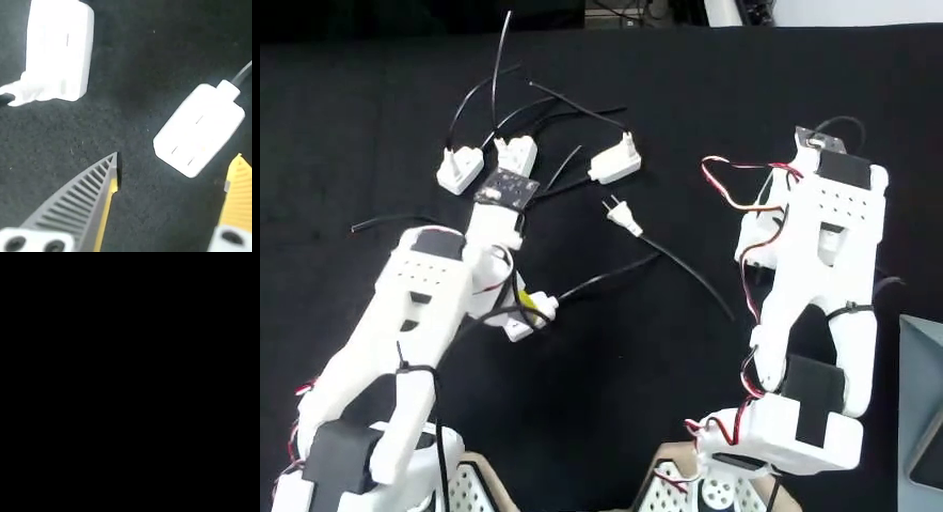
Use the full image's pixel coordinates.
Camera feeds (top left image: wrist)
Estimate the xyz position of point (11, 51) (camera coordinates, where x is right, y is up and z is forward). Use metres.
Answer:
(-0.068, 0.044, 0.143)

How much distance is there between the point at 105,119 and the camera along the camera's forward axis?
0.503ft

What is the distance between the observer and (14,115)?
156mm

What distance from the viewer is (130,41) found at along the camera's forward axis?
0.137 metres

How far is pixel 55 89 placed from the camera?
0.375 ft

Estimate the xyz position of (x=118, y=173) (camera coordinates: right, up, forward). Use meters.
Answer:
(-0.004, -0.024, 0.120)

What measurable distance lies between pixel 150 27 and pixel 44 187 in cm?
12.7

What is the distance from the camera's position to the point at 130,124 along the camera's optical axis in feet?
0.503

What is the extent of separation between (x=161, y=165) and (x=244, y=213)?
0.250ft

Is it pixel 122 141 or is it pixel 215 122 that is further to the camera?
pixel 122 141

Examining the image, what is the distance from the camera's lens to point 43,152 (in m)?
0.164

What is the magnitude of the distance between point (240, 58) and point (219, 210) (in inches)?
4.10

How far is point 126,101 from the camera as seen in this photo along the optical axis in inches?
5.85

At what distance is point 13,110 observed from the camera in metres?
0.155

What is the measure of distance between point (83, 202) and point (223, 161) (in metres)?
0.104

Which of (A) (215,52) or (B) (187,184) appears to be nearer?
(A) (215,52)

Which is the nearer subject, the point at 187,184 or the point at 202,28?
the point at 202,28

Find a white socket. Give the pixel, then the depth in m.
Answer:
(199,128), 0.129 m
